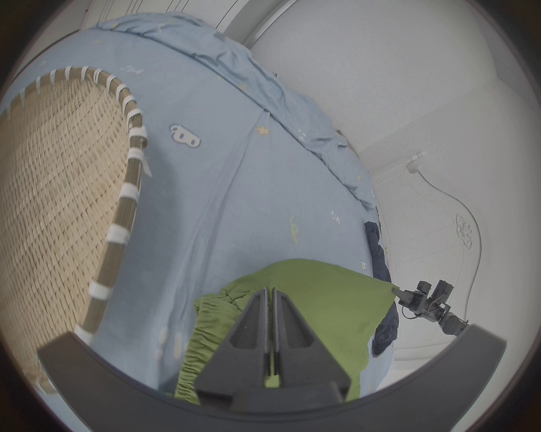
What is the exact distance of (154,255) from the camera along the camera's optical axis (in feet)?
0.368

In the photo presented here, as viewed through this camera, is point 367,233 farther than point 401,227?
No

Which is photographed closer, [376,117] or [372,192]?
[372,192]

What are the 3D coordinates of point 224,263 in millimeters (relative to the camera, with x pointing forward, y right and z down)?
(158, -52, 54)

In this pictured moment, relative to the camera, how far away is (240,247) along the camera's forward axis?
0.587 ft

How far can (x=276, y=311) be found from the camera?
0.070 metres

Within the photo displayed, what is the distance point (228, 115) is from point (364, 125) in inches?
62.00

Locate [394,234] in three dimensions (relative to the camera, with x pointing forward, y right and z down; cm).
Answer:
(82.0, 85.6, 12.4)

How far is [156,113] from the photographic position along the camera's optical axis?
0.501 feet

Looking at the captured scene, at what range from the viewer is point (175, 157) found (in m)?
0.158

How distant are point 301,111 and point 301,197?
318mm

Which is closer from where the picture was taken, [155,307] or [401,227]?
[155,307]

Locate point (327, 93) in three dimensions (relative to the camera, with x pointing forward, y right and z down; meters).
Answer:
(1.014, 0.504, -1.099)

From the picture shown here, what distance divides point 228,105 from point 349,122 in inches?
57.23

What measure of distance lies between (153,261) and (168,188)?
0.080 meters

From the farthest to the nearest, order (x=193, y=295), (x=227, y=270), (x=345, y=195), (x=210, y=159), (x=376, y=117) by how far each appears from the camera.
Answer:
(x=376, y=117) → (x=345, y=195) → (x=210, y=159) → (x=227, y=270) → (x=193, y=295)

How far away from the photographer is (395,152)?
105.1 cm

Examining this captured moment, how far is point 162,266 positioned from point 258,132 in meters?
0.307

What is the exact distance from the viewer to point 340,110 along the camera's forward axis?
1118mm

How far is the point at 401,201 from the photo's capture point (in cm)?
84.8

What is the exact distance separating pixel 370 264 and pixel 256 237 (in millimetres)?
544

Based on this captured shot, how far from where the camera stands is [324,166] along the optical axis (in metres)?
0.496

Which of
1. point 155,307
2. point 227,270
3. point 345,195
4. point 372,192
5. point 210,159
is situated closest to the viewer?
point 155,307
